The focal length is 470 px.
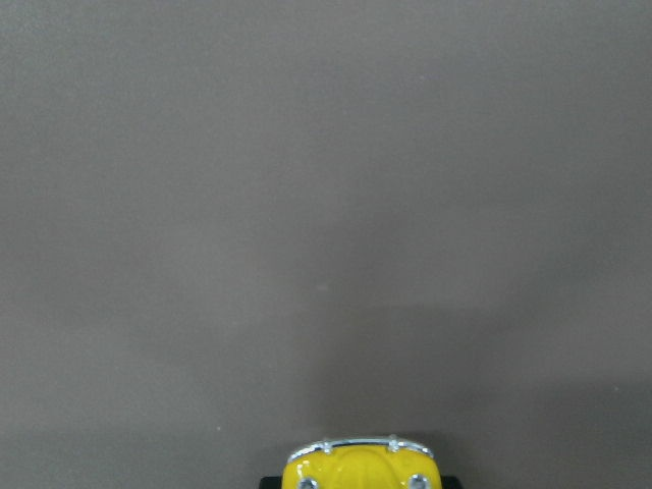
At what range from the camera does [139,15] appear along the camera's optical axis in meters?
0.15

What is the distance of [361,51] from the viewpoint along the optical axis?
0.523 ft

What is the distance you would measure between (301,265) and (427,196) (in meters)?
0.05

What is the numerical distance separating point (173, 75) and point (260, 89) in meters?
0.03

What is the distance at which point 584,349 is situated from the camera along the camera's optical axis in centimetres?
17.9

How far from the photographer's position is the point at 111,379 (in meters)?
0.17

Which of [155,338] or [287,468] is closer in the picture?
[287,468]

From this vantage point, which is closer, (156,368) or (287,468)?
(287,468)

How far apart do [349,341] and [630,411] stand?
0.12 meters

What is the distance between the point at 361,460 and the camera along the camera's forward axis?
13.8cm

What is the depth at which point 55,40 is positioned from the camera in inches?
5.93

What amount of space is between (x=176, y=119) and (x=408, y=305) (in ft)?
0.34

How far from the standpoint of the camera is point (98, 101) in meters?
0.15

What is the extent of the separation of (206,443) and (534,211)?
5.73 inches

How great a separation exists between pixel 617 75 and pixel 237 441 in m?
0.19

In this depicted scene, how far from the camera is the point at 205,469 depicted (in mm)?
172

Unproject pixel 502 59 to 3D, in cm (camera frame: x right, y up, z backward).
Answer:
(6.1, 6.5, -16.4)

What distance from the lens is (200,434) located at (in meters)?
0.17

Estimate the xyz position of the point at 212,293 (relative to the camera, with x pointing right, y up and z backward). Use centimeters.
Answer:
(-4.0, -1.7, -16.5)

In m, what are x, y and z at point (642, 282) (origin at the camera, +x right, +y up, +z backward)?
(0.120, -0.014, -0.178)
